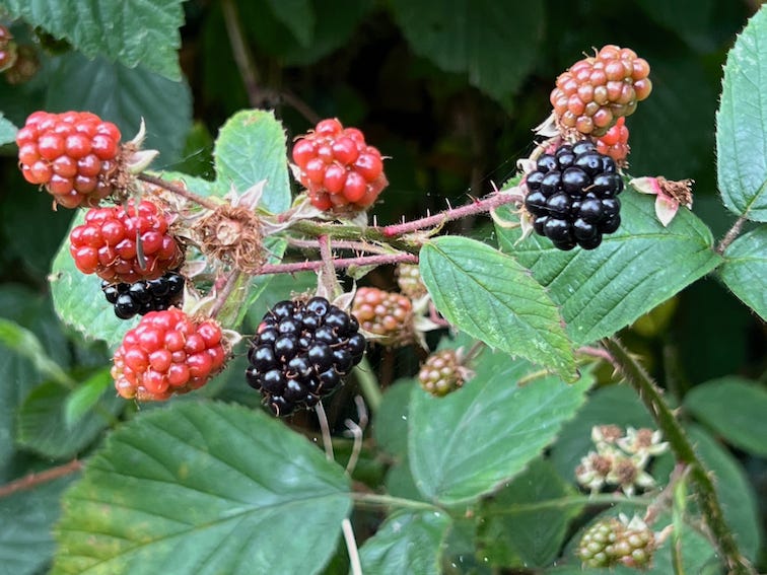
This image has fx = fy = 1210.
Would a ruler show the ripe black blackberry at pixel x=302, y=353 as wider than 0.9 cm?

yep

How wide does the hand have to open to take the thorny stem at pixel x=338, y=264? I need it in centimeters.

0.2

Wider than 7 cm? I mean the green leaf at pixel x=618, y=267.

nope

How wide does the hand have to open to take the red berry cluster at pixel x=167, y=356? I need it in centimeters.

1.9

